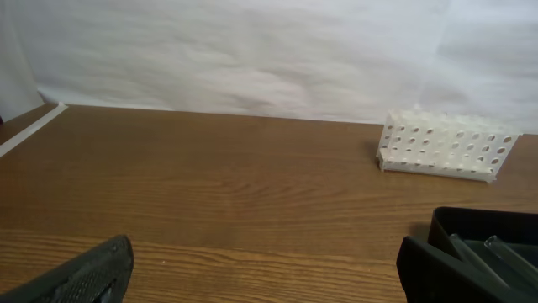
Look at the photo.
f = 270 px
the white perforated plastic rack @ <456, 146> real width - 10 centimeters
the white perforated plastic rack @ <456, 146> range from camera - 44 centimeters
